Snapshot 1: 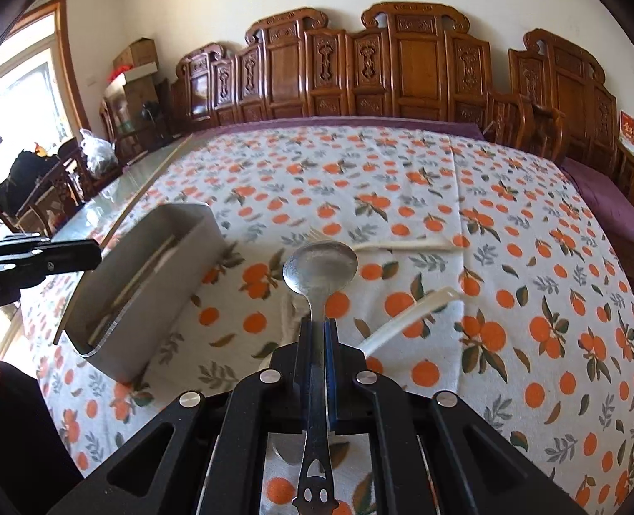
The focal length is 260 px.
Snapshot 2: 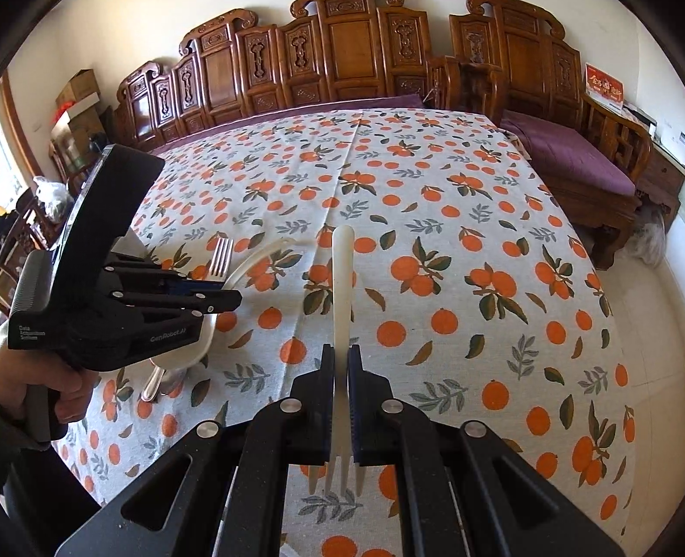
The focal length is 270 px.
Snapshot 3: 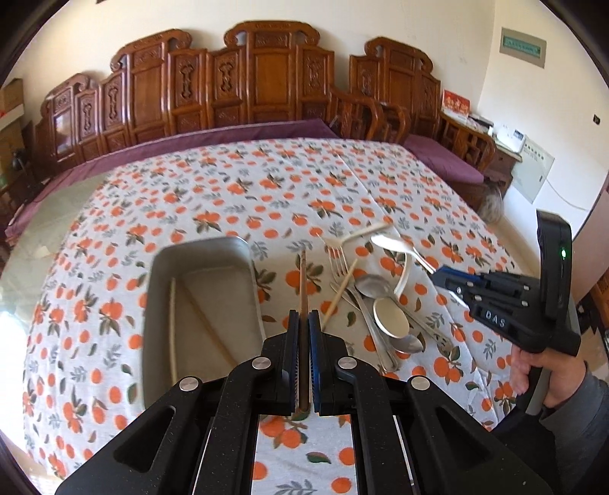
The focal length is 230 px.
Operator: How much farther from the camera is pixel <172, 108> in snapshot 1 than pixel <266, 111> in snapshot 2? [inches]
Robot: 17.3 in
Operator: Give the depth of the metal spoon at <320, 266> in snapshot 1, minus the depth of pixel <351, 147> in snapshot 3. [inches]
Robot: -19.2 in
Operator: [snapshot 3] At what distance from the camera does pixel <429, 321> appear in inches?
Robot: ~10.8 in
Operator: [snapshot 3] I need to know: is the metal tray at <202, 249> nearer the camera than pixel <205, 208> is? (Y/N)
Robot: Y
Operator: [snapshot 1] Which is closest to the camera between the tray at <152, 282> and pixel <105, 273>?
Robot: The tray at <152, 282>
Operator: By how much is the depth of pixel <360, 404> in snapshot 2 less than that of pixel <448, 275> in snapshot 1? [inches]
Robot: 5.4 in
